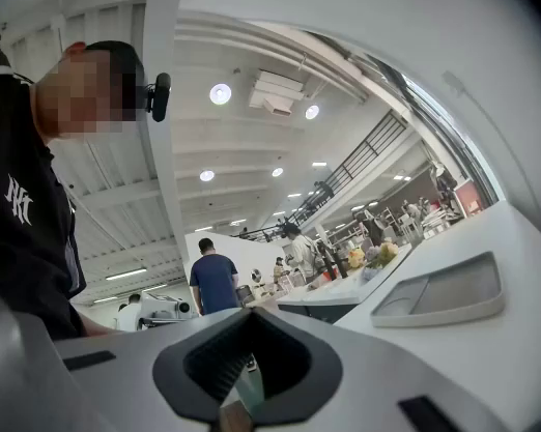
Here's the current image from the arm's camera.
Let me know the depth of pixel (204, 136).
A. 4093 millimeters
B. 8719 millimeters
A.
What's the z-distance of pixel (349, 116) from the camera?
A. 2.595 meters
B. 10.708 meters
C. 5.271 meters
C.
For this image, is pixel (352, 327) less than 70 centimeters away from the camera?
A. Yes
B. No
A.
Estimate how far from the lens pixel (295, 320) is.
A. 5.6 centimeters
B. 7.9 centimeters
B.
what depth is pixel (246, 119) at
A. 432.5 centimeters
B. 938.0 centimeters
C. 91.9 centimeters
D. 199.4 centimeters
A.
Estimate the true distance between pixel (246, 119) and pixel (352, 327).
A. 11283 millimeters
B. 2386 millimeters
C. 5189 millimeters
C.
